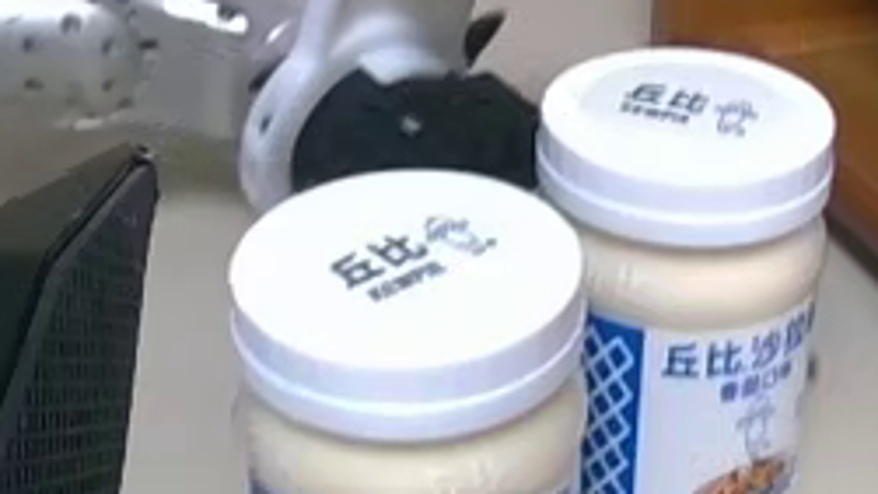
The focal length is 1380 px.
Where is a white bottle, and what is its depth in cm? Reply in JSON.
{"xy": [407, 306], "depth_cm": 20.2}
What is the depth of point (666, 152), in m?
0.241
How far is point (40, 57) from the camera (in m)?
0.338
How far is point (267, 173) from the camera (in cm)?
32.8
